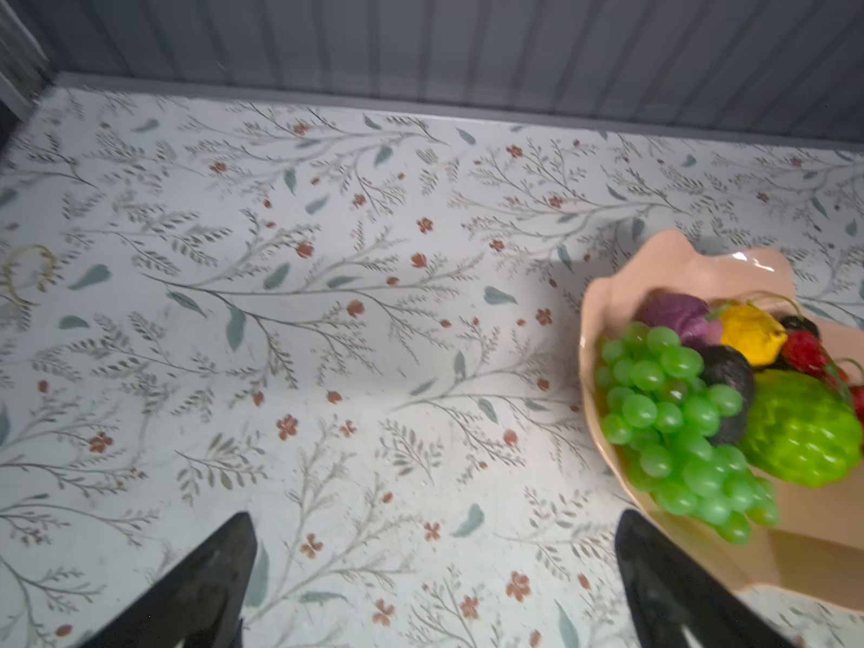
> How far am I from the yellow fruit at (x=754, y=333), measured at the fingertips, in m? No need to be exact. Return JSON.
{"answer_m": 0.31}
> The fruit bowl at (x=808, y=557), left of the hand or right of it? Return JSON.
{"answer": "right"}
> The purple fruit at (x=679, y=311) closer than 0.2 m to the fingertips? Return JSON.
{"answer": false}
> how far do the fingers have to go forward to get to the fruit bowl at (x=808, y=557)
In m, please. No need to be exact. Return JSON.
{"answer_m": 0.08}
